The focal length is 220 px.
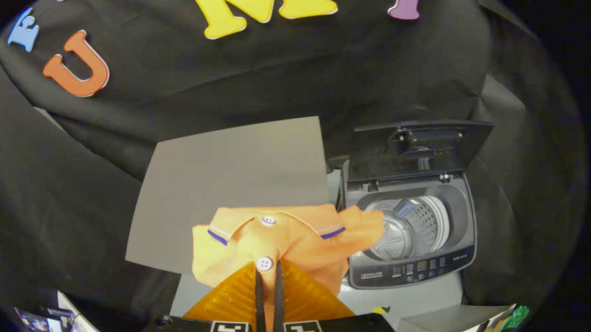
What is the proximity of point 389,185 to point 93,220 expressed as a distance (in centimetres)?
122.8

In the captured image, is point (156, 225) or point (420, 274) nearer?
point (156, 225)

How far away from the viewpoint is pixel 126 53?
0.380 m

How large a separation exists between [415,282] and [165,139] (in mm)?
1025

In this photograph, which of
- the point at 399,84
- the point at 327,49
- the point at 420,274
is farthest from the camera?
the point at 399,84

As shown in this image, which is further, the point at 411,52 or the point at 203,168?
the point at 411,52

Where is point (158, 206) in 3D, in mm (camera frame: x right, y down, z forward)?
(-239, 79, 318)

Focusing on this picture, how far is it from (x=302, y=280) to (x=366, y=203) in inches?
18.21

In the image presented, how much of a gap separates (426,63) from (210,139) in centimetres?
77.6

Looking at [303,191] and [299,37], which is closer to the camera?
[303,191]

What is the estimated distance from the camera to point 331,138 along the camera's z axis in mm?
1035

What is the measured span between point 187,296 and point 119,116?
1.324 metres

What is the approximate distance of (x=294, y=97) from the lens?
0.719 metres

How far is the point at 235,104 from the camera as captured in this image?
70.0 cm

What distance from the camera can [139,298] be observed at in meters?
0.843

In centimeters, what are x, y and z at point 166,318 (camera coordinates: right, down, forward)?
(-5.0, 7.1, 5.3)

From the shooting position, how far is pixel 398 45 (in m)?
0.542

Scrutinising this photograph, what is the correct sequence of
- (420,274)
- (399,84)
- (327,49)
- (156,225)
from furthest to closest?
(399,84), (327,49), (420,274), (156,225)

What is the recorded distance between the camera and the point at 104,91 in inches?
18.12

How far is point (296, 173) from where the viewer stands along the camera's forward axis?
0.328 m

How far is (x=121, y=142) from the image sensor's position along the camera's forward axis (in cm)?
69.4

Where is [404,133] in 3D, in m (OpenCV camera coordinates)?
(0.215, -0.074, 0.383)

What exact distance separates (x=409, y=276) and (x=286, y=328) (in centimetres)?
51.5
